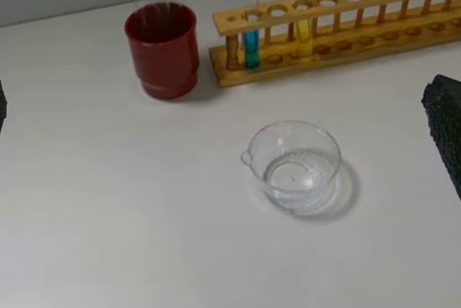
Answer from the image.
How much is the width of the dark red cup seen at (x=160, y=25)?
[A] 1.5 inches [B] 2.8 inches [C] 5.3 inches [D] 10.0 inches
[B]
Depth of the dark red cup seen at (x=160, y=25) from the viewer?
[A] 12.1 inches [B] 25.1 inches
[B]
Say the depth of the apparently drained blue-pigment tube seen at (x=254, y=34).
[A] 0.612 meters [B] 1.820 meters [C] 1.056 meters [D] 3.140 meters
[A]
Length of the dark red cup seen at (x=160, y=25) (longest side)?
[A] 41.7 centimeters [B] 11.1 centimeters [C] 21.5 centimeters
[B]
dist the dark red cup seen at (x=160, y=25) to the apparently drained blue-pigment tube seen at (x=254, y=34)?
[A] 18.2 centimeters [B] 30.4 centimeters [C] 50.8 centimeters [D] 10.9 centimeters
[D]
